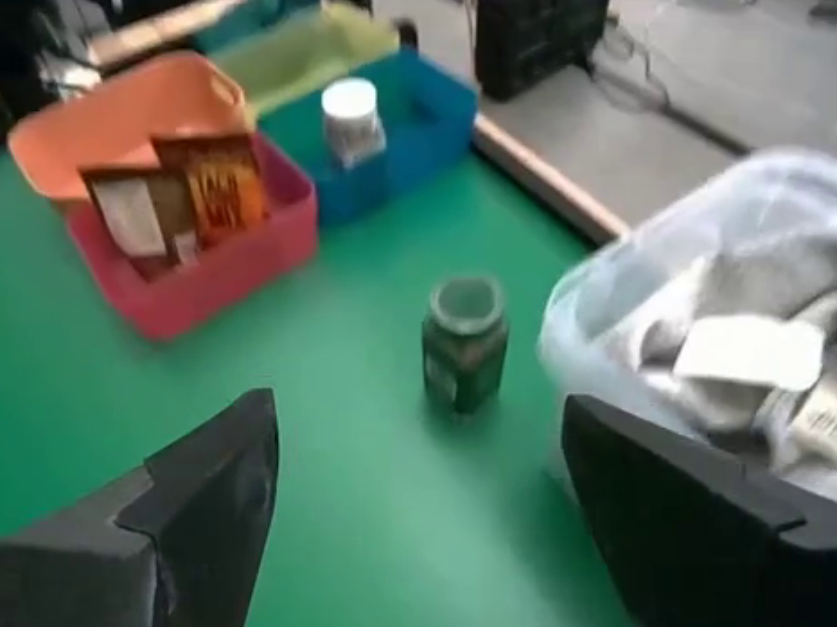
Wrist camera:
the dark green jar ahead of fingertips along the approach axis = 21.4 centimeters
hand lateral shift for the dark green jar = Right by 4.1 centimeters
